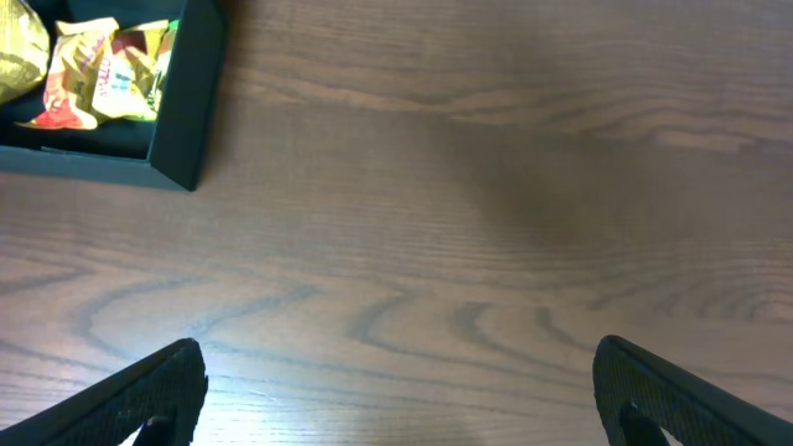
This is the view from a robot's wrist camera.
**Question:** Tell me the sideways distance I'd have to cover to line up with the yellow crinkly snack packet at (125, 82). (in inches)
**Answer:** For the yellow crinkly snack packet at (125, 82): 9.1 in to the left.

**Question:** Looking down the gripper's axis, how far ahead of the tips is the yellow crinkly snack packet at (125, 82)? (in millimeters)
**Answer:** About 287 mm, forward only.

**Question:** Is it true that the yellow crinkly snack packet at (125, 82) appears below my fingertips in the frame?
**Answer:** No.

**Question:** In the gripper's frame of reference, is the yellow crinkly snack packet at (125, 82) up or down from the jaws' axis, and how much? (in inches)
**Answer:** The gripper's vertical error to the yellow crinkly snack packet at (125, 82), expressed in its own frame, is 1.5 in up.

